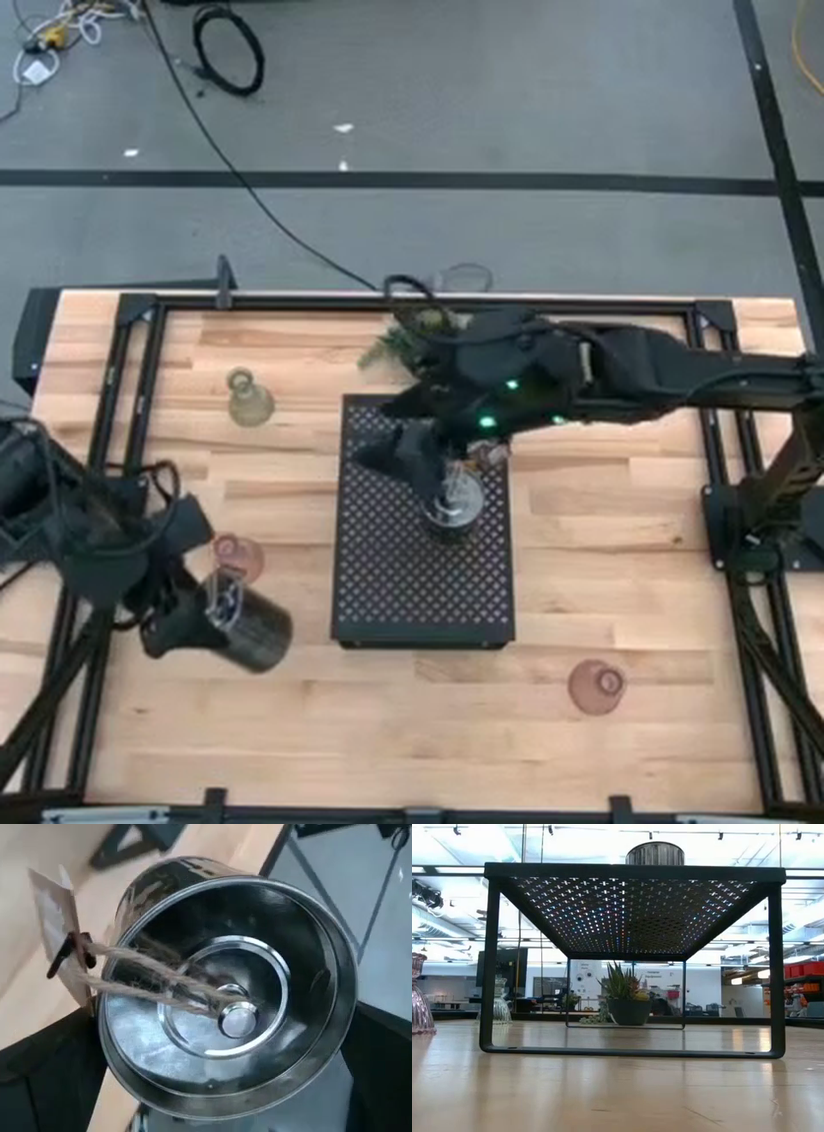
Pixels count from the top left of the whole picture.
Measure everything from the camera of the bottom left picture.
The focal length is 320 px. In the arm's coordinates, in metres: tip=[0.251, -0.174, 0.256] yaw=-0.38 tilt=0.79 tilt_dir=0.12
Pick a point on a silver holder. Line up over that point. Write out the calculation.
Silver holder: pixel (225, 990)
Going straight down, the gripper lands at: (228, 1013)
Gap right in the image: about -0.011 m
Gap up in the image: about 0.009 m
Image right, in the arm's axes = (cos(yaw), sin(yaw)) = (cos(-0.38), sin(-0.38)) = (0.929, -0.371)
Image up, in the arm's axes = (-sin(yaw), cos(yaw)) = (0.371, 0.929)
Move = gap right * image right + gap up * image up = -0.011 * (0.929, -0.371) + 0.009 * (0.371, 0.929) = (-0.007, 0.012) m
New position = tip + move = (0.251, -0.174) + (-0.007, 0.012) = (0.244, -0.162) m
Length of the move = sqrt((-0.007)^2 + 0.012^2) = 0.014 m
Lined up before the move (within 0.02 m)? 0.014 < 0.02, so yes
